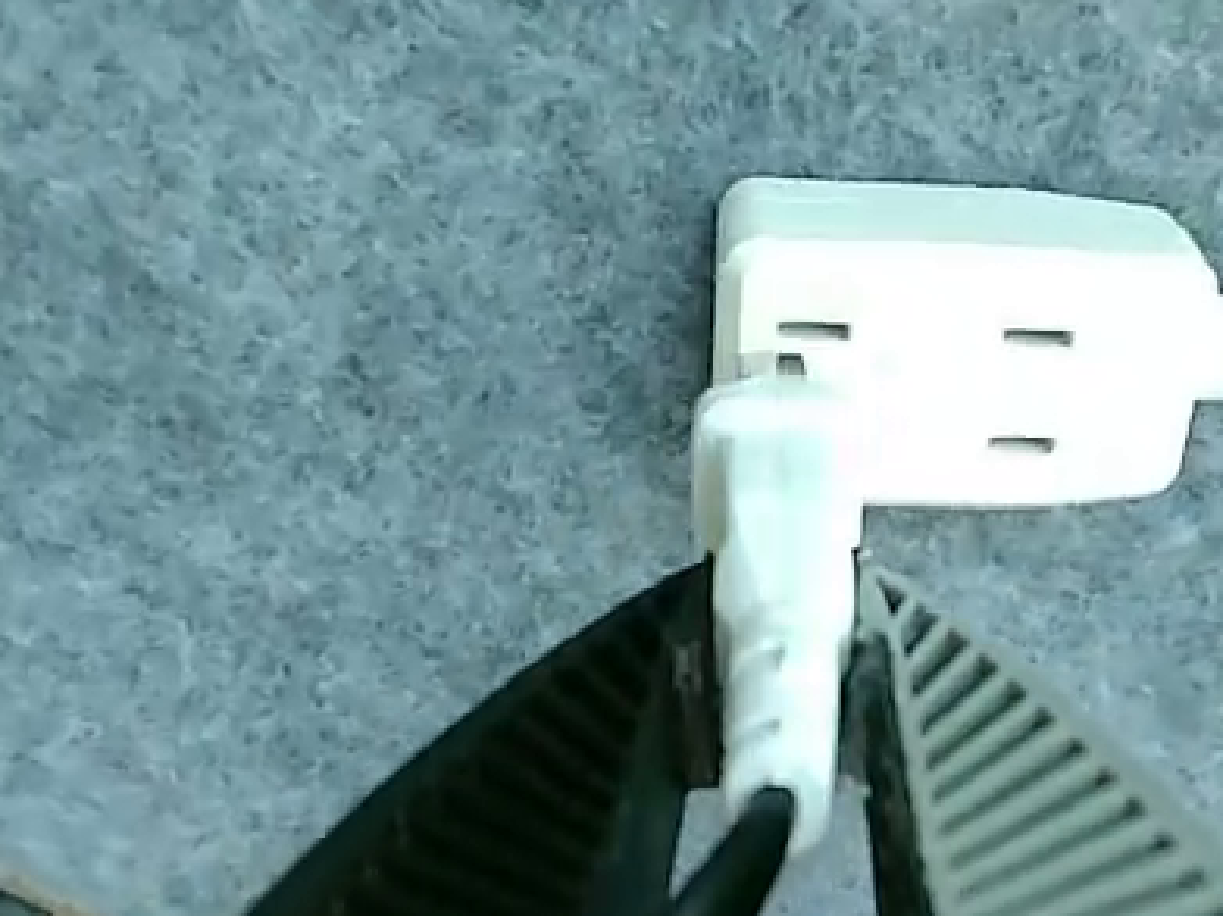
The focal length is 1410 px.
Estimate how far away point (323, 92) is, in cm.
14.3
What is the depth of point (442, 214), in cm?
14.8
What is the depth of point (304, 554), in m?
0.162
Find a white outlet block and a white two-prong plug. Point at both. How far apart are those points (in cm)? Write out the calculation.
White outlet block: at (999, 336), depth ≈ 13.7 cm
White two-prong plug: at (777, 551), depth ≈ 12.0 cm
Offset in the image plane ≈ 2.9 cm
Depth offset = 13.7 − 12.0 = 1.7 cm
Distance = √(offset in the image plane² + depth offset²) = √(2.9² + 1.7²) = 3.4 cm
